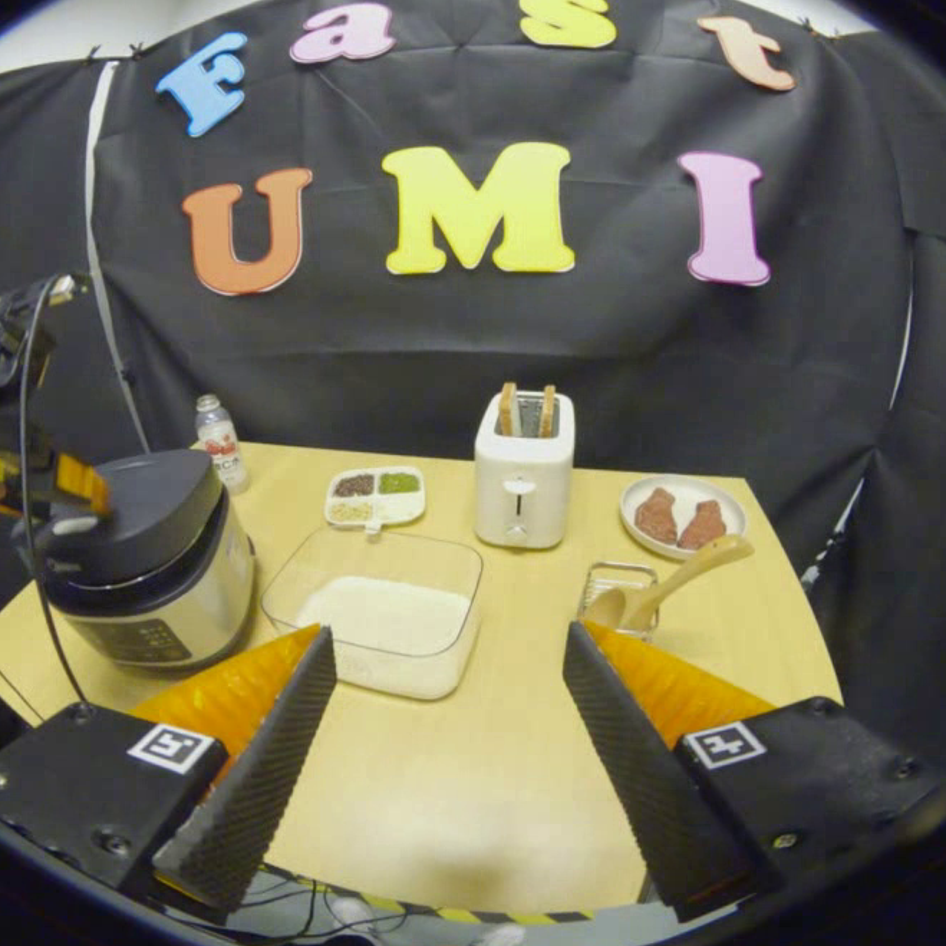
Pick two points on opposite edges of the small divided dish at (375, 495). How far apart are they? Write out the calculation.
Actual span ≈ 16.3 cm
Opposite edges: (325, 503), (427, 495)
Apparent span = √((427 - 325)² + (503 - 495)²) = 102 px
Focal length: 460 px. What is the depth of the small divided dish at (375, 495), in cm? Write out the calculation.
Depth = focal length · actual span / apparent span = 460 · 16.3 / 102 = 73.5 cm
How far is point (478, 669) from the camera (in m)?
0.430
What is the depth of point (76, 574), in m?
0.292
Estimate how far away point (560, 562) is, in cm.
57.7
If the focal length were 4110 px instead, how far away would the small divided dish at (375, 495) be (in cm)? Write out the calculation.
Depth = focal length · actual span / apparent span = 4110 · 16.3 / 102 = 656.8 cm
